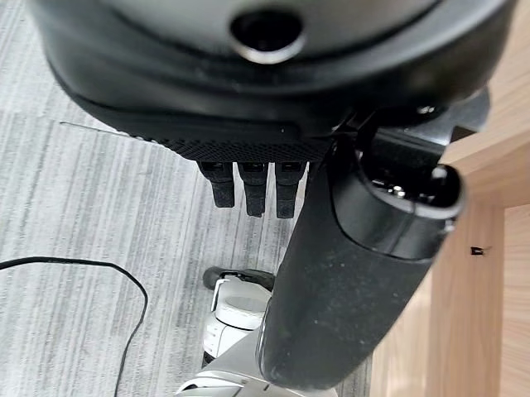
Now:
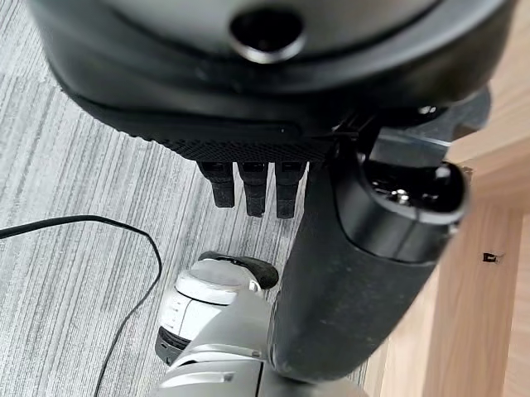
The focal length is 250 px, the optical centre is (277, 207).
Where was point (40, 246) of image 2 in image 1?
[48, 276]
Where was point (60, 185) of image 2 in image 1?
[64, 215]
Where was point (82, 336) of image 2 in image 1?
[94, 361]
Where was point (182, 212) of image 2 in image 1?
[185, 232]
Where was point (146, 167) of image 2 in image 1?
[147, 191]
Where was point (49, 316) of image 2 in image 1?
[60, 344]
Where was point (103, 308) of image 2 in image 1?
[114, 332]
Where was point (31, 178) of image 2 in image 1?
[35, 210]
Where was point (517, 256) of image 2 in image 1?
[502, 248]
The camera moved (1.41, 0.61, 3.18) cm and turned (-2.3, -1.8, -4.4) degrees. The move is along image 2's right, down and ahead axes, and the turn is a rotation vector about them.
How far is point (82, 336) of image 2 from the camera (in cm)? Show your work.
Match in image 1: (94, 361)
Lens distortion: small
With the camera's turn undone = (94, 361) rotated by (2.3, 1.8, 4.4) degrees = (99, 331)
Shift in x = 99 - 82 = 17 px
Pixels from centre = 99 - 277 = -178 px
Depth = (focal length * move right - pixels from centre * move ahead) / shift = (250 * 1.41 - (-178) * 3.18) / 17 = (352.5 - (-566.04)) / 17 = 918.54 / 17 = 54.0 cm
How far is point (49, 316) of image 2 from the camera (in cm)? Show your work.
Match in image 1: (60, 344)
Lens distortion: small
With the camera's turn undone = (60, 344) rotated by (2.3, 1.8, 4.4) degrees = (68, 312)
Shift in x = 68 - 49 = 19 px
Pixels from centre = 68 - 277 = -209 px
Depth = (focal length * move right - pixels from centre * move ahead) / shift = (250 * 1.41 - (-209) * 3.18) / 19 = (352.5 - (-664.62)) / 19 = 1017.12 / 19 = 53.5 cm
